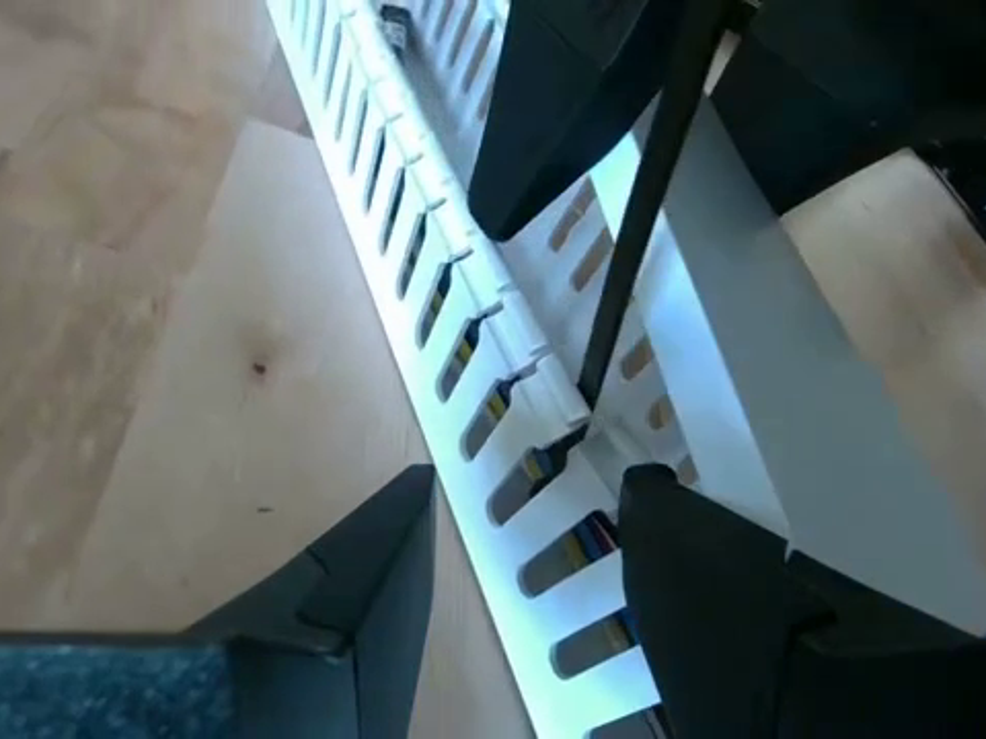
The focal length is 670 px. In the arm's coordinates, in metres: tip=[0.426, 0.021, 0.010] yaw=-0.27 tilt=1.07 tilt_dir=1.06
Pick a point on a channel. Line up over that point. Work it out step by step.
Channel: at (415, 228)
Spot straight below the gripper: (519, 490)
Offset right in the image ~ -0.024 m
Offset up in the image ~ 0.047 m
Image right, in the arm's axes = (cos(yaw), sin(yaw)) = (cos(-0.27), sin(-0.27)) = (0.964, -0.267)
Image up, in the arm's axes = (-sin(yaw), cos(yaw)) = (0.267, 0.964)
Move = offset right * image right + offset up * image up = -0.024 * (0.964, -0.267) + 0.047 * (0.267, 0.964) = (-0.011, 0.052) m
Goal = tip + move = (0.426, 0.021) + (-0.011, 0.052) = (0.415, 0.073) m
Distance to move = sqrt((-0.011)**2 + 0.052**2) = 0.053 m
Already lined up (within 0.02 m)? 0.053 >= 0.02, so no
